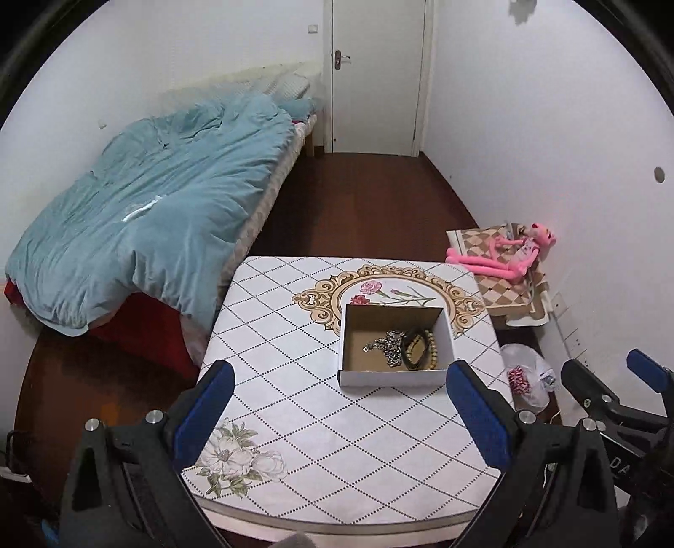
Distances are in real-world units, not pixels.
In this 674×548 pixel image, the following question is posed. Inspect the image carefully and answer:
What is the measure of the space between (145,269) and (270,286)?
26.9 centimetres

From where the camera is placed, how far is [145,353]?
59.0 centimetres

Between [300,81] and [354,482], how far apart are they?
2355mm

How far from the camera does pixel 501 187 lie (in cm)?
105.8

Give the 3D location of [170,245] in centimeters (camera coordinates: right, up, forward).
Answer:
(-32.8, 7.9, 42.3)

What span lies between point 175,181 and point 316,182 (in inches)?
49.37

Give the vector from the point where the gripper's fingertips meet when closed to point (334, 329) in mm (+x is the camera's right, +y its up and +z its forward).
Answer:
(-7, -44, 339)

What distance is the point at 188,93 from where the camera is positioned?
1530mm

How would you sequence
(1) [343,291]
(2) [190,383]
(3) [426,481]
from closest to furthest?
(3) [426,481], (1) [343,291], (2) [190,383]

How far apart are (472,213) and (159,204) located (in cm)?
158.8

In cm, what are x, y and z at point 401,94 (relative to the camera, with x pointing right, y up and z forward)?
(55.6, 170.3, 177.8)

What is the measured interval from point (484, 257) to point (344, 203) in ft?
3.218

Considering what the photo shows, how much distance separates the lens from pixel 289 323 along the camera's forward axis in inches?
18.71

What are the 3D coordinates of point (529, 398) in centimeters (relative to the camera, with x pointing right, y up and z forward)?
(62.6, -36.8, 61.7)

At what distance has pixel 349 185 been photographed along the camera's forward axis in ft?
5.878

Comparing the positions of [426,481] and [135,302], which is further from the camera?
[135,302]

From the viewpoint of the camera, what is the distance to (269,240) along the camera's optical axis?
1.354 m

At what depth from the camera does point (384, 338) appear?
45.0 centimetres

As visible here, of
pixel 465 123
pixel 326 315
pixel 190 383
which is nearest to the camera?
pixel 326 315

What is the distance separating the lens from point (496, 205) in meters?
1.127

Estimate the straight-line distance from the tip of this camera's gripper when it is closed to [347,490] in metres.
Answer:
0.295

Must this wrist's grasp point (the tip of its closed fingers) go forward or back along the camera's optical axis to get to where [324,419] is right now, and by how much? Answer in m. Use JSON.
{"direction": "forward", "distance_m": 0.227}

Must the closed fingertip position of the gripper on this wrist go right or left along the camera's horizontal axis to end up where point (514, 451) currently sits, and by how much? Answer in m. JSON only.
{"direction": "right", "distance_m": 0.055}

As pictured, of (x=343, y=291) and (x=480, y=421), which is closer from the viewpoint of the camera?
(x=480, y=421)

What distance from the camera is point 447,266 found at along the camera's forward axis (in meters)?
0.585

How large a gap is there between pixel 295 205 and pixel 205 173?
953mm

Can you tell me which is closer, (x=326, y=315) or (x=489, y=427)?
(x=489, y=427)
